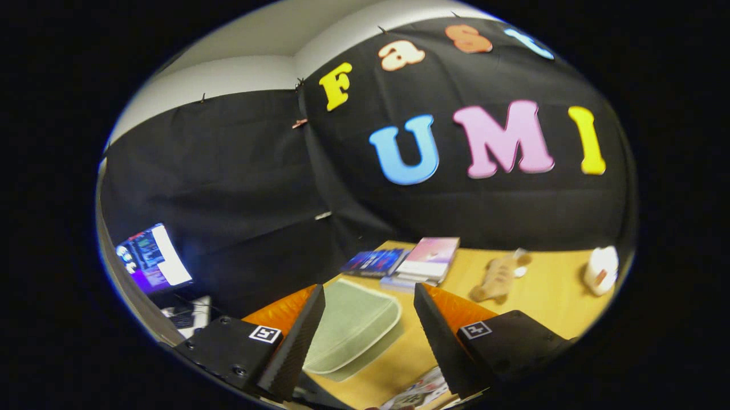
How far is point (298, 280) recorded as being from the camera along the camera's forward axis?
100.1 centimetres

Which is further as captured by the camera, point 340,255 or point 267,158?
point 340,255

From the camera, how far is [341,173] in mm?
1113

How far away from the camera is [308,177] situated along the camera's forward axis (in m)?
1.171

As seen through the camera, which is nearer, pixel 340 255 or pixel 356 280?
pixel 356 280

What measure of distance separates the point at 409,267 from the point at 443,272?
11.9 cm

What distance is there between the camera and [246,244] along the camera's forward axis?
0.855m

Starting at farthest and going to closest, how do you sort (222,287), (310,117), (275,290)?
(310,117) → (275,290) → (222,287)

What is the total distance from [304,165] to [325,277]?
848 millimetres

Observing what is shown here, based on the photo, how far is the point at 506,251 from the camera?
2.086ft

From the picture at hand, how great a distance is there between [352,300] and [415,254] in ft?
1.104

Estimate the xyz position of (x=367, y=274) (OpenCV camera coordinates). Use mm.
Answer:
(-10, 276, 686)

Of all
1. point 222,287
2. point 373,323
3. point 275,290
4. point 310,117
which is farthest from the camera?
point 310,117

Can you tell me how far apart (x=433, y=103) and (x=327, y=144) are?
71.7 centimetres

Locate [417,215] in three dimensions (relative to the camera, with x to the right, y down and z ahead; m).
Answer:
(0.232, 0.017, 0.891)

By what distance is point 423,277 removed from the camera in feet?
1.744

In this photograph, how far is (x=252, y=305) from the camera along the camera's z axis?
0.777 metres

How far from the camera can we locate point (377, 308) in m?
0.334

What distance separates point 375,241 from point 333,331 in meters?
0.905

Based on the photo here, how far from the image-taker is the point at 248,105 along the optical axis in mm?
859

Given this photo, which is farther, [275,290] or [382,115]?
[275,290]

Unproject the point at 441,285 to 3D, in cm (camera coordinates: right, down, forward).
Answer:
(24.4, 28.5, 56.2)

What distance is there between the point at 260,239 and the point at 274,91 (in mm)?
1241
